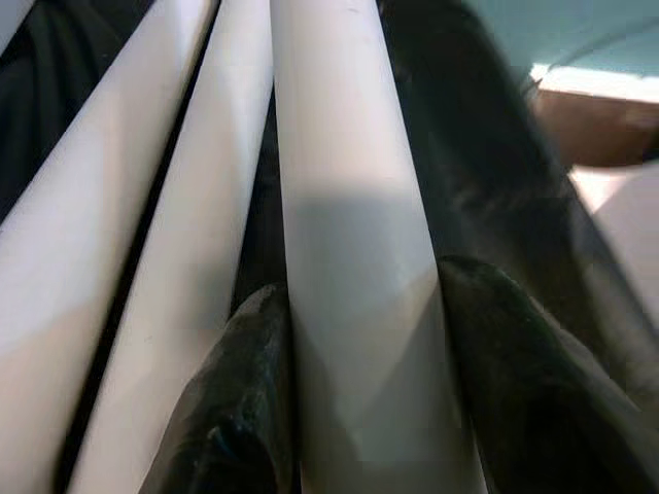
From the viewpoint of this photo, the spot at [283, 104] is 0.110 m away.
The distance from the camera to the spot at [345, 351] comes out to 0.075 m.
The vector from the spot at [290, 291] to the spot at [345, 351] has a length of 0.019 m.
Measured from the camera, the spot at [374, 116] is 0.100 m away.
The range from the camera to the spot at [290, 291] is 0.088 m.
